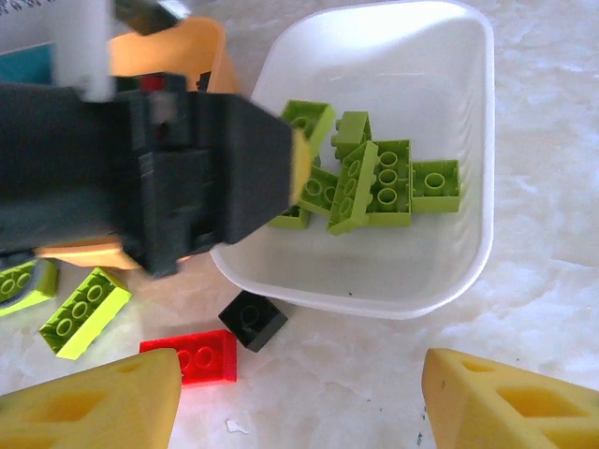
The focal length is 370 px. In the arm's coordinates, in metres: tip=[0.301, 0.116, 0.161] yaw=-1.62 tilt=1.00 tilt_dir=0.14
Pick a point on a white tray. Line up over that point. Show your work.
White tray: pixel (410, 63)
Going straight down, the gripper lands at: (367, 407)
Gap right in the picture ≈ 0.064 m
Gap up in the picture ≈ 0.264 m
Picture right, in the arm's axes = (cos(yaw), sin(yaw)) = (cos(-1.62), sin(-1.62)) = (-0.049, -0.999)
Picture up, in the arm's axes = (-sin(yaw), cos(yaw)) = (0.999, -0.049)
Move = gap right × picture right + gap up × picture up = 0.064 × (-0.049, -0.999) + 0.264 × (0.999, -0.049) = (0.261, -0.077) m
New position = tip + move = (0.301, 0.116) + (0.261, -0.077) = (0.562, 0.039) m
Length of the move = √(0.261² + (-0.077)²) = 0.272 m
Lined up already (within 0.02 m)? 0.272 ≥ 0.02, so no
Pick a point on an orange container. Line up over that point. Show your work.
Orange container: pixel (190, 50)
Going straight down, the gripper lands at: (367, 407)
Gap right in the picture ≈ -0.143 m
Gap up in the picture ≈ 0.326 m
Picture right, in the arm's axes = (cos(yaw), sin(yaw)) = (cos(-1.62), sin(-1.62)) = (-0.049, -0.999)
Picture up, in the arm's axes = (-sin(yaw), cos(yaw)) = (0.999, -0.049)
Move = gap right × picture right + gap up × picture up = -0.143 × (-0.049, -0.999) + 0.326 × (0.999, -0.049) = (0.333, 0.127) m
New position = tip + move = (0.301, 0.116) + (0.333, 0.127) = (0.634, 0.243) m
Length of the move = √(0.333² + 0.127²) = 0.356 m
Lined up already (within 0.02 m)? 0.356 ≥ 0.02, so no
